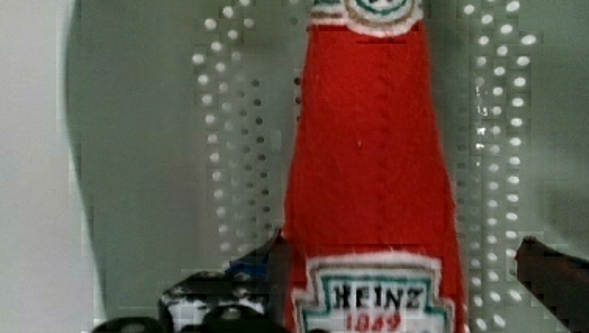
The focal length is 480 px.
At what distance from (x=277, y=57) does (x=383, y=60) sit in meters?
0.051

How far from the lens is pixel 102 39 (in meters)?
0.188

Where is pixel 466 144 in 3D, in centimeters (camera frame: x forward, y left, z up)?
(19.3, -6.9, 0.9)

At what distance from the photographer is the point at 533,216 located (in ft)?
0.639

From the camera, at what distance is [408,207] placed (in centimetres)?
15.8

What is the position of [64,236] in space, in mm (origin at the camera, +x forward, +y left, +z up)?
(200, 94, -29)

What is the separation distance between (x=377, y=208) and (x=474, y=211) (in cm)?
6.1

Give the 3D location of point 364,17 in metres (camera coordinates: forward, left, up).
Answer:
(0.157, -0.023, 0.048)

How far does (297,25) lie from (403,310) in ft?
0.368

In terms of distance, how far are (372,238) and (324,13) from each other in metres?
0.076

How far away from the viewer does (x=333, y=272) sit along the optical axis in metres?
0.160

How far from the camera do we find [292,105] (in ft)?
0.634

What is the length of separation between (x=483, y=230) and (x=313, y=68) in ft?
0.325

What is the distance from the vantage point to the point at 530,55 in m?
0.184

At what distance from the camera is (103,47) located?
0.619 feet

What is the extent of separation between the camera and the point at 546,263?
14.9cm

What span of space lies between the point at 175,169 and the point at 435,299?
110mm

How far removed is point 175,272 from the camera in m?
0.202
